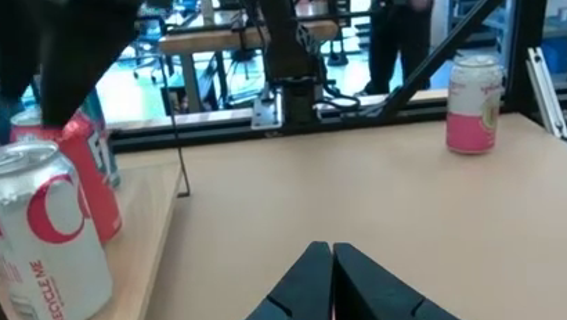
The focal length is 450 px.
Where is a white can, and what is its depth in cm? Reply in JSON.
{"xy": [479, 75], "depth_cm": 55.8}
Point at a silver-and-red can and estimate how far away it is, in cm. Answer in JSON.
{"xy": [24, 194], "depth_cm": 26.5}
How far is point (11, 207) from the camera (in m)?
0.264
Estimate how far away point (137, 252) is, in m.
0.398
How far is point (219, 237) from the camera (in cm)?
49.7
